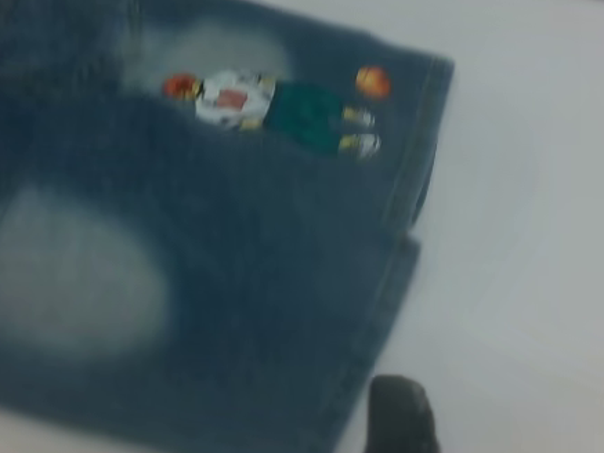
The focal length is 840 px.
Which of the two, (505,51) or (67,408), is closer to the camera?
(67,408)

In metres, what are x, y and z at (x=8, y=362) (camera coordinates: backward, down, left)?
(-0.463, 0.075, 0.161)

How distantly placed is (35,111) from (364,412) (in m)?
0.315

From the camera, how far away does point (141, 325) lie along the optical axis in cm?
47.9

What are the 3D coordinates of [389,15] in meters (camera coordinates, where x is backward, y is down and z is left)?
(-0.707, -0.178, -0.073)

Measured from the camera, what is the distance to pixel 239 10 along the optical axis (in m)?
0.694

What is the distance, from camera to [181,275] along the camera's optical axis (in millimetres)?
500

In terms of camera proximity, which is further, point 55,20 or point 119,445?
point 55,20

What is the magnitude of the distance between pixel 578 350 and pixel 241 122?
277mm

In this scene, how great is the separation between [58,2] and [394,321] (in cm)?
39.4

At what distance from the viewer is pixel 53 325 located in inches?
18.79

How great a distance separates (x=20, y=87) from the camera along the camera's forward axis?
611 mm

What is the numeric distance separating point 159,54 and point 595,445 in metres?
0.421

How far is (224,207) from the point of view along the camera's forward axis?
0.533 meters

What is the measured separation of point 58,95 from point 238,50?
5.77 inches

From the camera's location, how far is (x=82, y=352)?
467mm

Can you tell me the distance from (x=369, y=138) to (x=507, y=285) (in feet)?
0.487

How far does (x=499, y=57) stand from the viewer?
675 millimetres

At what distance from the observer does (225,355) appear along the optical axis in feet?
1.544

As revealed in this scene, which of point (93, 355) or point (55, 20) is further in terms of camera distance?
point (55, 20)

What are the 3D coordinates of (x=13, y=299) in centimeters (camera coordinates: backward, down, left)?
(-48.7, 4.2, 16.8)
